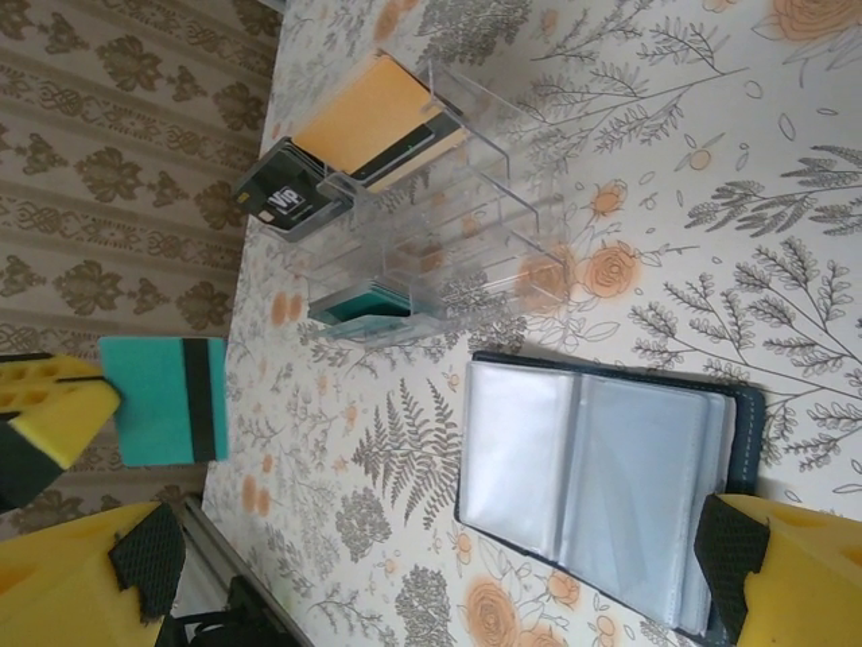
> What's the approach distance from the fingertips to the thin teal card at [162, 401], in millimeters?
About 152 mm, forward only.
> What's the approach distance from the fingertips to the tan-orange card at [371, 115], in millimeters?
About 210 mm, forward only.
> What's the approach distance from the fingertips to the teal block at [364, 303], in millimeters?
About 253 mm, forward only.
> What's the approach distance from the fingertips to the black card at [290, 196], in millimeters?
About 282 mm, forward only.
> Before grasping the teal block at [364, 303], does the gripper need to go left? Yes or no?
yes
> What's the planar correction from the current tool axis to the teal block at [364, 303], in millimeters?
In the gripper's frame, pointing the fingers straight at the teal block at [364, 303] calls for a shift of 46 mm left and 65 mm down.
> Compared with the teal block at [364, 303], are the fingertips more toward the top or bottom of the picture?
The fingertips are closer to the bottom edge than the teal block at [364, 303].
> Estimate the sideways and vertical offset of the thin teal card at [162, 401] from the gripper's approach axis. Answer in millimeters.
The gripper should go 136 mm left and 74 mm down.
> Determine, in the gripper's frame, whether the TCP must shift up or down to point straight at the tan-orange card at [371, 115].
The gripper should go up.
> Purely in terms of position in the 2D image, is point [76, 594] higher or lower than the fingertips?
In the 2D image, point [76, 594] appears lower than the fingertips.
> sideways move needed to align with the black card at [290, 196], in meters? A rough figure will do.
0.10 m left, roughly.
